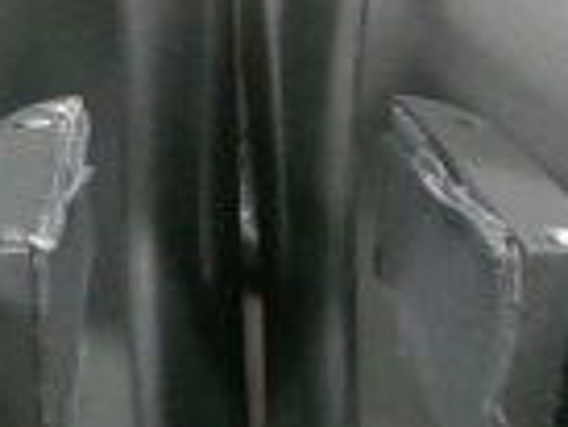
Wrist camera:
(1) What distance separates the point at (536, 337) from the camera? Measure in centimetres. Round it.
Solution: 8 centimetres
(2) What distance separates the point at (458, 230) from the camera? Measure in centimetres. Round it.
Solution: 8 centimetres
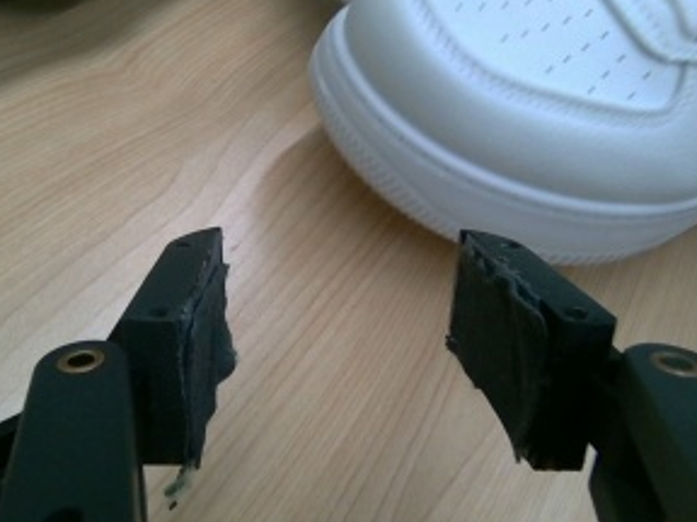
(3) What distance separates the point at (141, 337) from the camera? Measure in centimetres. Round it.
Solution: 7 centimetres
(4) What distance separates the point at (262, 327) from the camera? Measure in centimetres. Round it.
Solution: 17 centimetres
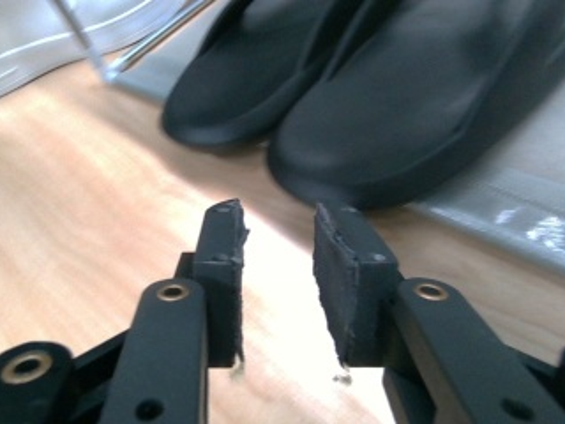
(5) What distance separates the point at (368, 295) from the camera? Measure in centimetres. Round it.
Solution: 8 centimetres
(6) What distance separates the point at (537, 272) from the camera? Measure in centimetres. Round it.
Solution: 17 centimetres
